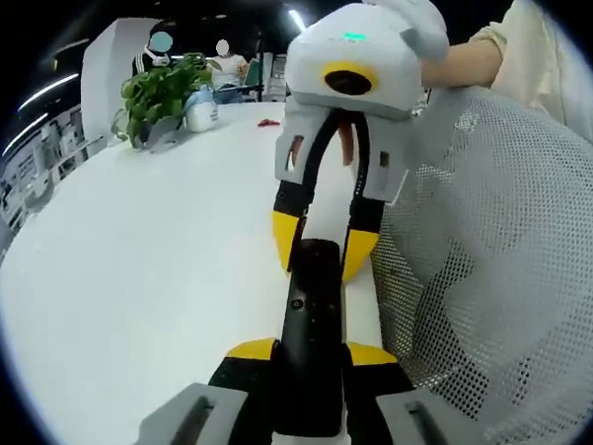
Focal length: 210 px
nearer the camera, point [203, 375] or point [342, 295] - point [203, 375]
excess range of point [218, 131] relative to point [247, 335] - 438 mm
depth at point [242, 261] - 184 mm
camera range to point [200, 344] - 120 mm
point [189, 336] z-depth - 123 mm
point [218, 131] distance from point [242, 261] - 533 mm
